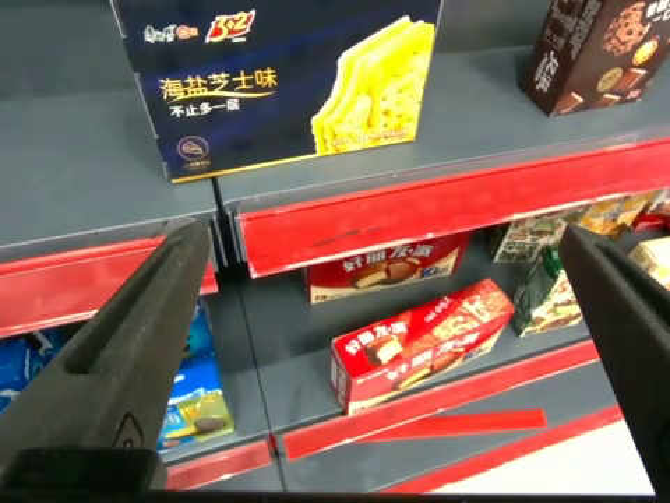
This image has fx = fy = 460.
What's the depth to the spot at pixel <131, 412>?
Approximately 78 mm.
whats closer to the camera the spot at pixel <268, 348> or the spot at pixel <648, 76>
The spot at pixel <648, 76>.
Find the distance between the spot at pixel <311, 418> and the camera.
Approximately 616 mm.
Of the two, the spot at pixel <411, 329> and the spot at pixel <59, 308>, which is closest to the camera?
The spot at pixel <59, 308>.
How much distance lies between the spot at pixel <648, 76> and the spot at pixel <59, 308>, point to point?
Approximately 430 mm.
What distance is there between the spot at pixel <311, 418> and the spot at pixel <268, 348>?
Approximately 121 mm.
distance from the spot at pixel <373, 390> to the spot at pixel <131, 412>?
Approximately 537 mm.
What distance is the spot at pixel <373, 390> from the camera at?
Approximately 586 mm.
